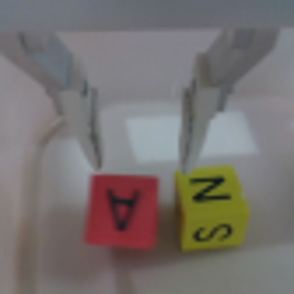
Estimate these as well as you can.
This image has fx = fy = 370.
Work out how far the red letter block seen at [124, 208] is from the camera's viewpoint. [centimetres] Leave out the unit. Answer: 18.3
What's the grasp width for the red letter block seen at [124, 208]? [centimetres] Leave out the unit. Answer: 3.3
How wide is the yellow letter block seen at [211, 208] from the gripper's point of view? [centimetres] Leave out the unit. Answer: 3.7
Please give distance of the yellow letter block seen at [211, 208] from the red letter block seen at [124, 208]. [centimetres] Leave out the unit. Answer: 4.6
